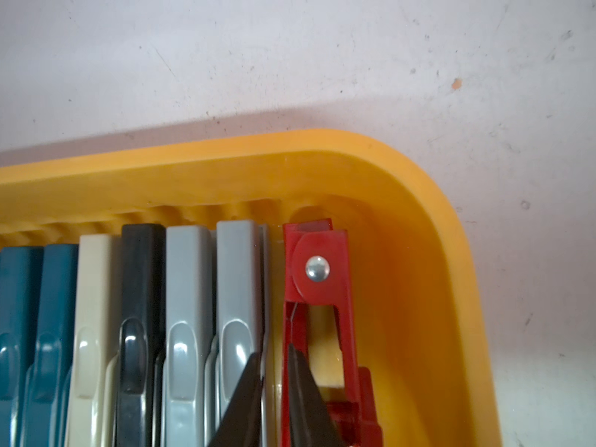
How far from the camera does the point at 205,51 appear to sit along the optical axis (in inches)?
7.34

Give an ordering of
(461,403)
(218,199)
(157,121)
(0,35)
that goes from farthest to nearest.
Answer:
(0,35) > (157,121) > (218,199) > (461,403)

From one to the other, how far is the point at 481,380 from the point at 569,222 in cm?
13.1

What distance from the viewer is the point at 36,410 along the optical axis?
134 millimetres

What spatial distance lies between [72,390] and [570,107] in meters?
0.330

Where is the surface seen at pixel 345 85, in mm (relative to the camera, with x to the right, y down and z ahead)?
(32, -89, 175)

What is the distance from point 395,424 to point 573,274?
0.127m

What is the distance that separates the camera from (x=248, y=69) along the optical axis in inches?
7.17

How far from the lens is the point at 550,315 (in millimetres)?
152

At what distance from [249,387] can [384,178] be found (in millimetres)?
81

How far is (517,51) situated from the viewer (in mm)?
169

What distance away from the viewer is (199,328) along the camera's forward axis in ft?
0.428

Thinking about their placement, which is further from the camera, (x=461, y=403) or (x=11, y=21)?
(x=11, y=21)

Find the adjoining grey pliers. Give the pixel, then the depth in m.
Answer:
(238,278), 0.134 m

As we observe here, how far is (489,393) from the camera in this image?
0.270 ft

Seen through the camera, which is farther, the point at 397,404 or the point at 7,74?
the point at 7,74

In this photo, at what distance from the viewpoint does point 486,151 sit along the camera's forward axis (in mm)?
163

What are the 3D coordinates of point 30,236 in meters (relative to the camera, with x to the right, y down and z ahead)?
(-0.194, 0.009, 0.168)

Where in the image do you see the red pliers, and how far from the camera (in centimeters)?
(319,271), 10.6 centimeters
